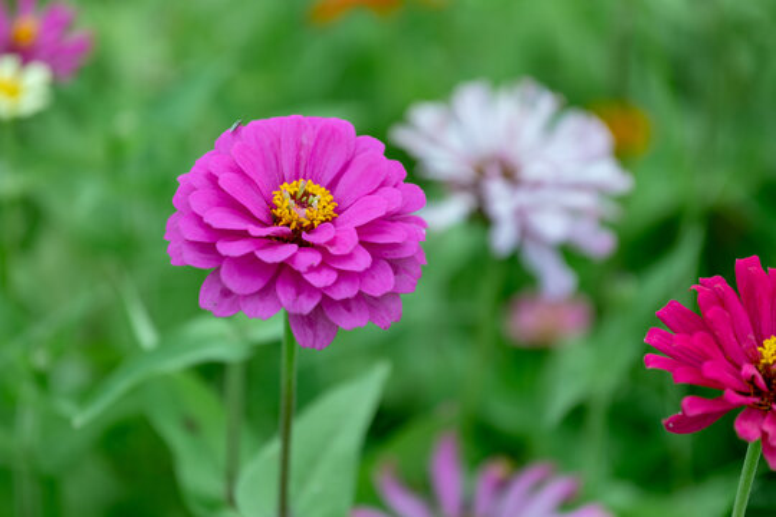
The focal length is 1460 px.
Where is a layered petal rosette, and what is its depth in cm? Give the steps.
Position in the image: (301, 226)
Edge pixels: (177, 194), (424, 260)
Apparent span = sqrt((424 - 177)^2 + (260 - 194)^2) = 256 px
Actual span: about 6.6 cm
Depth = focal length * actual span / apparent span = 1460 * 6.6 / 256 = 37.6 cm
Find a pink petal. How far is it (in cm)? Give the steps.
Position in the image: (331, 151)
Edge pixels: (316, 181), (344, 121)
Apparent span = sqrt((344 - 316)^2 + (181 - 121)^2) = 66 px
Actual span: about 1.8 cm
Depth = focal length * actual span / apparent span = 1460 * 1.8 / 66 = 39.8 cm
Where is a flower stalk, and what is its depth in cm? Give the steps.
Position in the image: (233, 424)
Edge pixels: (232, 506), (236, 362)
Apparent span = sqrt((236 - 232)^2 + (506 - 362)^2) = 144 px
Actual span: about 4.7 cm
Depth = focal length * actual span / apparent span = 1460 * 4.7 / 144 = 47.7 cm
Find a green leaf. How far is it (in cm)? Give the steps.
Position in the image: (181, 356)
Edge pixels: (74, 418), (279, 318)
Apparent span = sqrt((279 - 74)^2 + (418 - 318)^2) = 228 px
Actual span: about 7.0 cm
Depth = focal length * actual span / apparent span = 1460 * 7.0 / 228 = 44.8 cm
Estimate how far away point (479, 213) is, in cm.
57.3
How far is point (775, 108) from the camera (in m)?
0.77
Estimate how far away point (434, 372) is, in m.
0.65
